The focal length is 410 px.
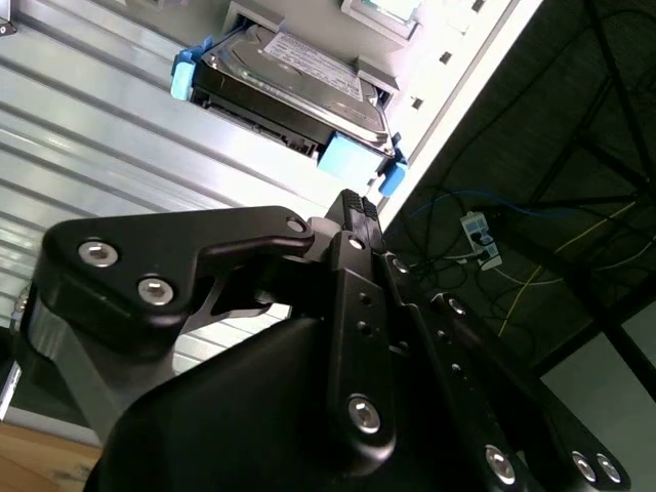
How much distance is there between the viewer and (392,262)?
0.127 metres

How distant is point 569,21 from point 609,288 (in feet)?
3.120

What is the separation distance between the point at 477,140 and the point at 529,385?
1204mm

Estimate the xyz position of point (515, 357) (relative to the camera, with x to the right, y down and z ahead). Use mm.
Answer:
(51, 31, 109)

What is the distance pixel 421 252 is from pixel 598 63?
0.731 metres

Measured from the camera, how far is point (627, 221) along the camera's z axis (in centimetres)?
131.4

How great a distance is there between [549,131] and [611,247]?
51.5cm

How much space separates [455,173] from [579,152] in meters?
0.355

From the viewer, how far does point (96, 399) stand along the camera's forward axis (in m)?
0.067

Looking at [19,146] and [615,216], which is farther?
[615,216]

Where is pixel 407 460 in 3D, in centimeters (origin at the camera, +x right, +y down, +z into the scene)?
(1.4, 3.7, 6.9)

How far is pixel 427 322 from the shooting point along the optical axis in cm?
9.8

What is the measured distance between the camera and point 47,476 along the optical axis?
0.889 m

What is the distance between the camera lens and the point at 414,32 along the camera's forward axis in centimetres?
28.6

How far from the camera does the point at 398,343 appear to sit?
0.102 metres

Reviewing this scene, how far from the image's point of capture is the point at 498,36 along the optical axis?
0.998 feet

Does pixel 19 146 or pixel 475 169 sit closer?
pixel 19 146

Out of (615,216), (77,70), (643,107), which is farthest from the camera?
(615,216)

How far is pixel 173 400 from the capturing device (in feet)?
0.197

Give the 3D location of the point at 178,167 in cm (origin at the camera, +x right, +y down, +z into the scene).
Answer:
(-13.6, -7.0, 37.2)

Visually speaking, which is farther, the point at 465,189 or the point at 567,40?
the point at 465,189

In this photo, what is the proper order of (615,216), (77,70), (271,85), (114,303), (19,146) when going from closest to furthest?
(114,303), (271,85), (77,70), (19,146), (615,216)

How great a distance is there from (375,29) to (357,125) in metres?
0.133
